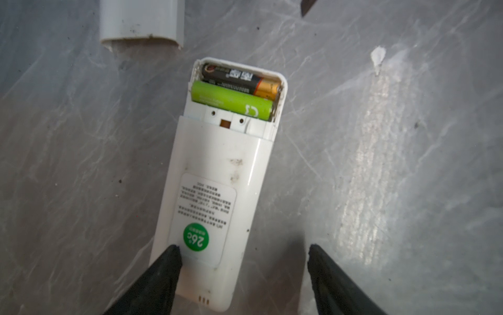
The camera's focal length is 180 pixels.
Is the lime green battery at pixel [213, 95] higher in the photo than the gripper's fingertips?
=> Yes.
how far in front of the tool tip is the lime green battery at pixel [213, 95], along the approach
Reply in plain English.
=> That'd be 0.036m.
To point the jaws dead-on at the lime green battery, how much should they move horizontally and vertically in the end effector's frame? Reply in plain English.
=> Adjust 0.015m left and 0.072m up.
